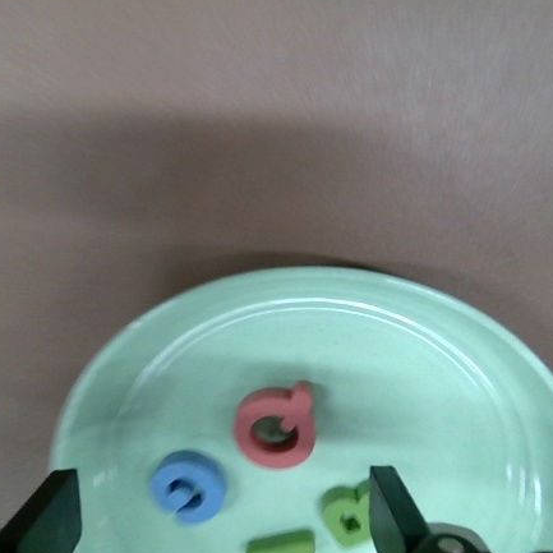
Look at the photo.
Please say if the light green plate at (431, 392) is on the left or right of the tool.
right
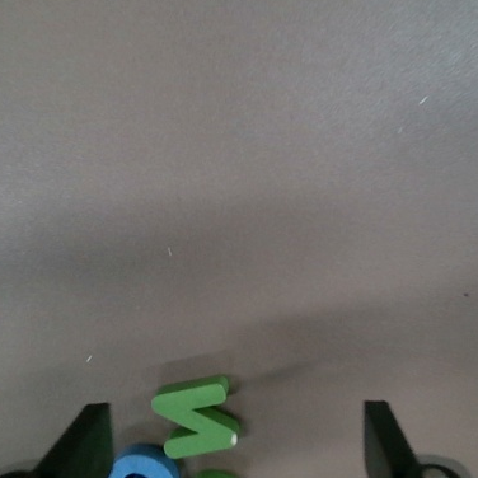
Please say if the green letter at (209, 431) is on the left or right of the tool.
left
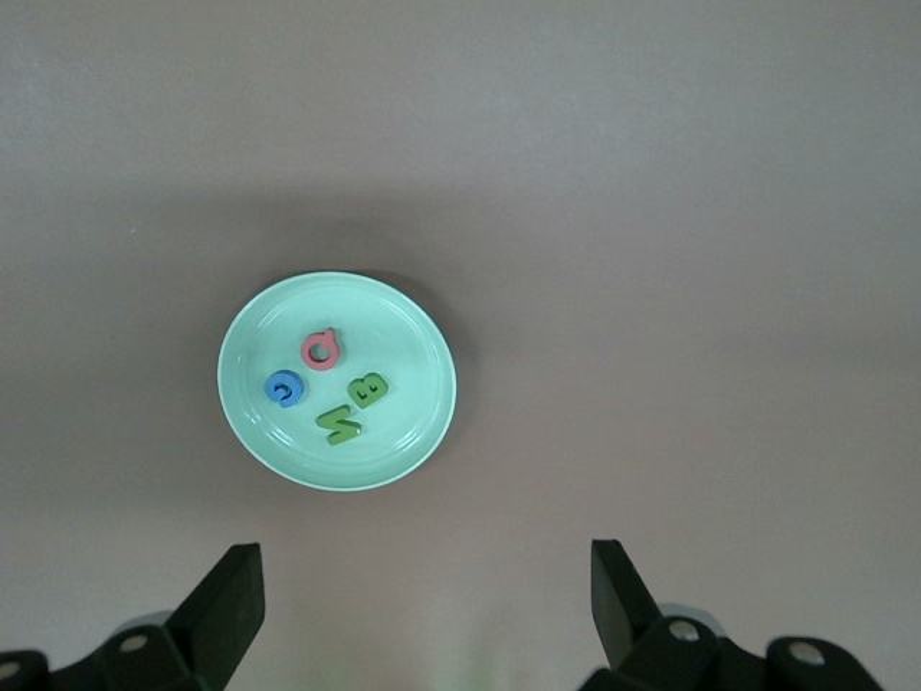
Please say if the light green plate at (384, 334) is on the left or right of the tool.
left
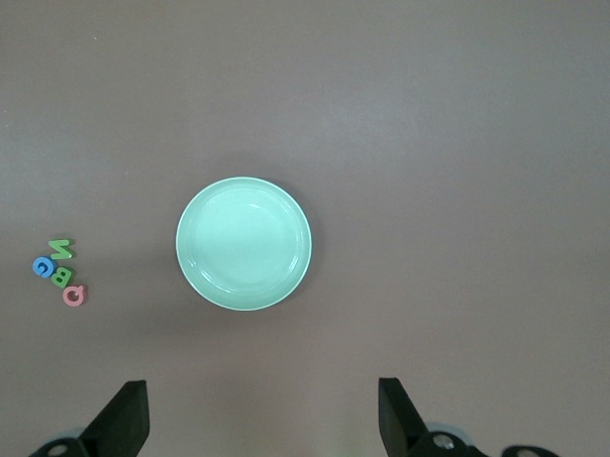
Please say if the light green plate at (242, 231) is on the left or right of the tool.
left
